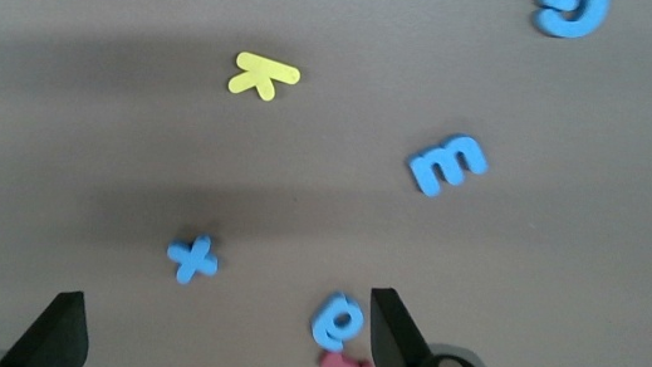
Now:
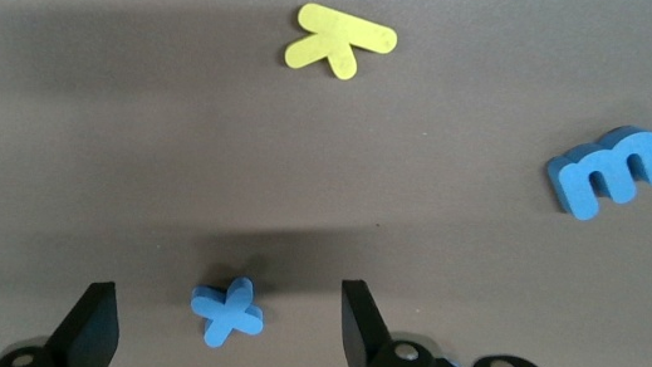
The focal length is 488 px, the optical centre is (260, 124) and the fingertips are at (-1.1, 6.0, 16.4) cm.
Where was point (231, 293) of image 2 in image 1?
[195, 245]
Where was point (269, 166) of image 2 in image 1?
[219, 157]
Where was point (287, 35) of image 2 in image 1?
[229, 71]
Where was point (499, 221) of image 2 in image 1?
[376, 197]
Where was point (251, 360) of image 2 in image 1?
[211, 294]
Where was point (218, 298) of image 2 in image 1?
[186, 248]
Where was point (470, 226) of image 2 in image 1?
[357, 200]
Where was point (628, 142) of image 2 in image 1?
[455, 143]
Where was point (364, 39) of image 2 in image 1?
[279, 75]
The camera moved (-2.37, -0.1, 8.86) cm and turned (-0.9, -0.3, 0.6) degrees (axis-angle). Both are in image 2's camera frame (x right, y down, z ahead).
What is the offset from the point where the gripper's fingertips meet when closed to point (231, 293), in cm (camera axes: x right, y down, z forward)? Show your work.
In image 1: (195, 245)
Lens distortion: small
Without the rotation = (195, 245) rotated by (0.9, 0.3, -0.6) degrees = (199, 237)
Parallax in y = 237 - 293 = -56 px
Pixels from centre = 237 - 124 = 113 px
Depth = (focal length · move down - pixels from centre · move ahead) / parallax = (488 · (-0.1) - 113 · 8.86) / (-56) = (-48.8 - 1001.18) / (-56) = -1049.98 / (-56) = 18.7 cm
Right of the camera = (x - centre x) · depth / focal length = (231 - 260) · 18.7 / 488 = -1.1 cm
Down from the camera = (y - centre y) · depth / focal length = (293 - 124) · 18.7 / 488 = 6.5 cm
Offset = (right, down, depth) - fingertips = (-1.1, 6.5, 18.7) - (-1.1, 6.0, 16.4) = (0.0, 0.5, 2.3) cm
Between the fingers? no
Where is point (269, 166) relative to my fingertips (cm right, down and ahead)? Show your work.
In image 1: (219, 157)
Lens distortion: small
Without the rotation = (219, 157) rotated by (0.9, 0.3, -0.6) degrees = (222, 150)
Parallax in x = 222 - 269 = -47 px
Pixels from centre = 222 - 260 = -38 px
Depth = (focal length · move right - pixels from centre · move ahead) / parallax = (488 · (-2.37) - (-38) · 8.86) / (-47) = (-1156.56 - (-336.68)) / (-47) = -819.88 / (-47) = 17.4 cm
Right of the camera = (x - centre x) · depth / focal length = (269 - 260) · 17.4 / 488 = 0.3 cm
Down from the camera = (y - centre y) · depth / focal length = (166 - 124) · 17.4 / 488 = 1.5 cm
Offset = (right, down, depth) - fingertips = (0.3, 1.5, 17.4) - (-1.1, 6.0, 16.4) = (1.4, -4.5, 1.0) cm
Between the fingers? no
